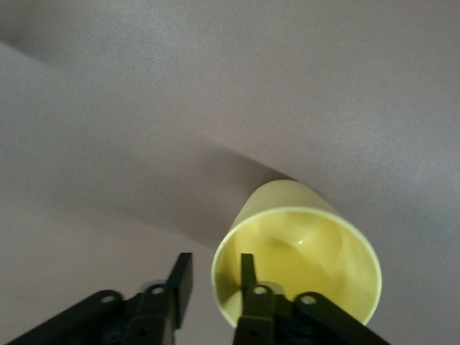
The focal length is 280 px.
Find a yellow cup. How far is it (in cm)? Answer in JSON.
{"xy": [307, 249], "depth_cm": 19.5}
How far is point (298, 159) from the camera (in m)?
0.196
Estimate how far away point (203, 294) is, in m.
0.227
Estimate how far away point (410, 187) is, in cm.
19.5
